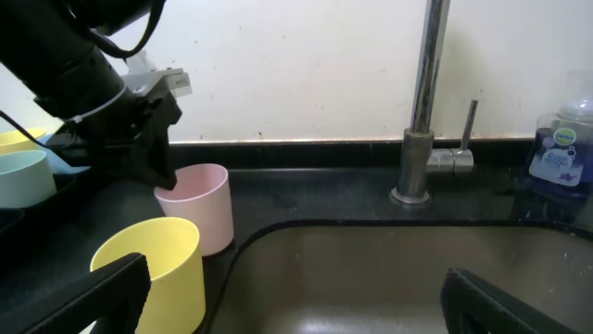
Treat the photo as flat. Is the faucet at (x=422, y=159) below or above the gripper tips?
Above.
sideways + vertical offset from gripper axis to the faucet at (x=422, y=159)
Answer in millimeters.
161 millimeters to the right / 98 millimeters down.
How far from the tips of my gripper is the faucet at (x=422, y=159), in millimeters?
About 344 millimeters.
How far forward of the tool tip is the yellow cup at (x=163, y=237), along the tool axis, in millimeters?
About 140 millimeters.
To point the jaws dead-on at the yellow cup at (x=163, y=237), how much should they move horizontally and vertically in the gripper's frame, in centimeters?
12.2 centimeters to the left / 10.7 centimeters down.
